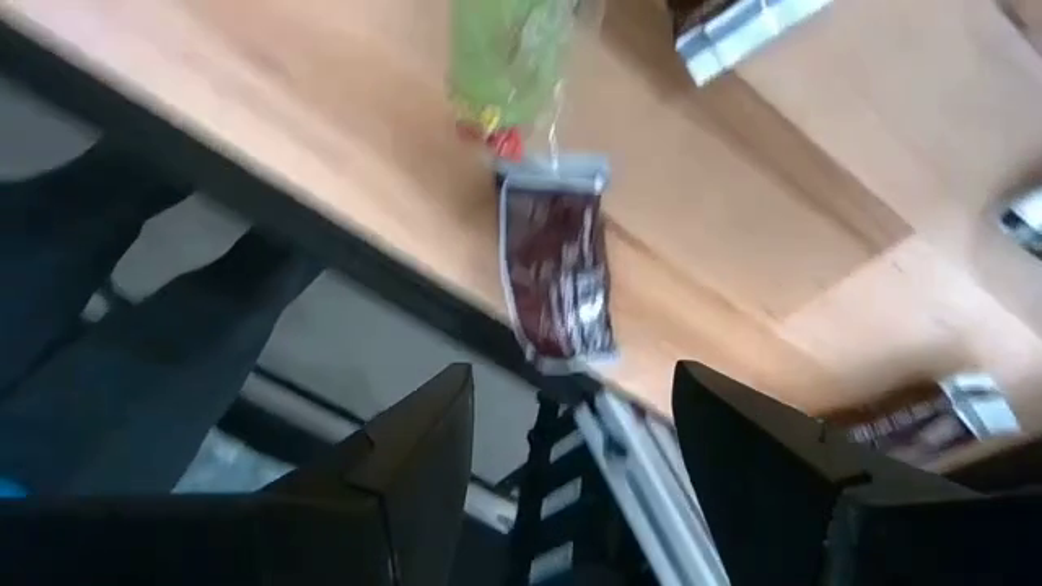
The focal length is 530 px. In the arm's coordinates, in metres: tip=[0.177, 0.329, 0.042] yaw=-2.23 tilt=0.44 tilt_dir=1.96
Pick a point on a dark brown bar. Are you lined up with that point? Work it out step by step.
Dark brown bar: pixel (556, 267)
Spot straight below the gripper: (607, 271)
Offset right in the image ~ -0.012 m
Offset up in the image ~ 0.002 m
Image right, in the arm's axes = (cos(yaw), sin(yaw)) = (cos(-2.23), sin(-2.23)) = (-0.612, -0.790)
Image up, in the arm's axes = (-sin(yaw), cos(yaw)) = (0.790, -0.612)
Move = offset right * image right + offset up * image up = -0.012 * (-0.612, -0.790) + 0.002 * (0.790, -0.612) = (0.009, 0.008) m
Target = tip + move = (0.177, 0.329) + (0.009, 0.008) = (0.186, 0.337) m
Distance to move = sqrt(0.009**2 + 0.008**2) = 0.012 m
Lined up (within 0.02 m)? 0.012 < 0.02, so yes
